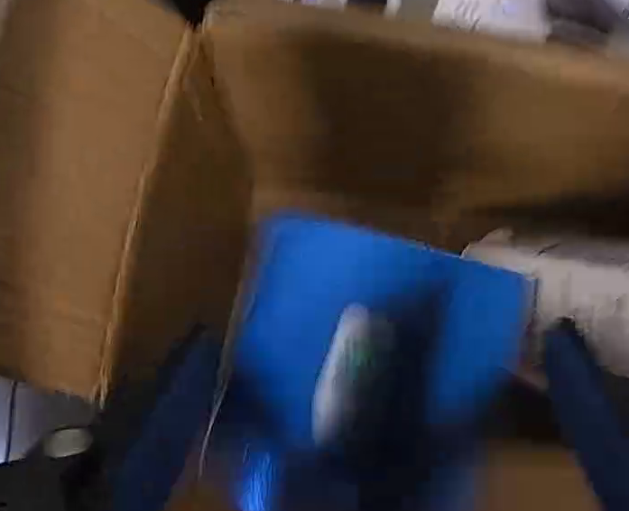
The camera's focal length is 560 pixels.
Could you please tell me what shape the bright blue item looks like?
It looks roughly rectangular, with rounded corners.

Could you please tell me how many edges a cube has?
Twelve edges

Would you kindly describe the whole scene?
The view looks down into an open brown cardboard box. A flat, bright blue item with a whitish patch on it is in the middle, blurred by motion, and something pale sits to its right. Dark gripper parts show along the lower edges.

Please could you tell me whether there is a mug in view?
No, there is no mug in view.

What's the front-to-back distance from the blurred blue packet seen at <370, 354> to the surface at <476, 8>, relative to the camera (centimeters)?
about 28.3 centimetres

